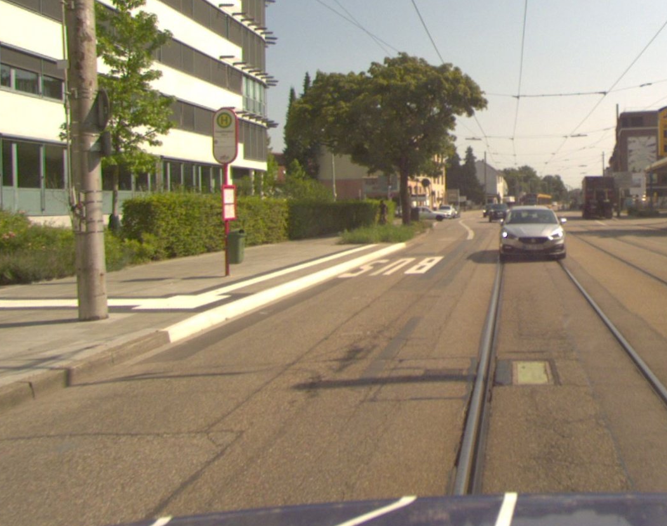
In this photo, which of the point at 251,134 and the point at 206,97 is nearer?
the point at 206,97

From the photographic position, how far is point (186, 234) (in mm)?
18457

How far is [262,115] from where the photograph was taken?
42.4m

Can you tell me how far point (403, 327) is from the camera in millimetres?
8139

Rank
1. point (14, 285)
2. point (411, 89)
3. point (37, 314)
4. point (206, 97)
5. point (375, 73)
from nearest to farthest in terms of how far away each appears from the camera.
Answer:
point (37, 314) → point (14, 285) → point (411, 89) → point (375, 73) → point (206, 97)

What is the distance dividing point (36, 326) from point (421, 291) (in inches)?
228

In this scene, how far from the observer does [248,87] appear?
40.5 m

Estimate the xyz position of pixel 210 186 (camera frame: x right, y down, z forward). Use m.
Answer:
(-6.58, -4.68, 38.13)

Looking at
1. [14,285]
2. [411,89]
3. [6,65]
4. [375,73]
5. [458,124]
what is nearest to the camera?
[14,285]

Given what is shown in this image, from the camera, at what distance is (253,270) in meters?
15.7

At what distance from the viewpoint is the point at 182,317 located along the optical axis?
9.59 m

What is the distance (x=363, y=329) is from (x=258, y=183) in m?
28.7

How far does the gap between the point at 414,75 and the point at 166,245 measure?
15.5m

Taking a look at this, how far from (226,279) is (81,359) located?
5.84 metres

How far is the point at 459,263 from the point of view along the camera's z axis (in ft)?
51.0

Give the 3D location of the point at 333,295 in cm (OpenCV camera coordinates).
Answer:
(17, 61, 1202)

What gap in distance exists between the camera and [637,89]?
57.6 feet

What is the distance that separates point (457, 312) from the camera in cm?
874

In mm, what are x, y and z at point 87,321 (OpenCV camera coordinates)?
(-2944, 708, 9029)

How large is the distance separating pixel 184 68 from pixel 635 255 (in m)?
26.3

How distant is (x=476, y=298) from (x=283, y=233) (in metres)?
15.7

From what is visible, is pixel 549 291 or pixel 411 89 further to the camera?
pixel 411 89

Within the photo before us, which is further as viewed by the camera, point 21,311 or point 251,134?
point 251,134
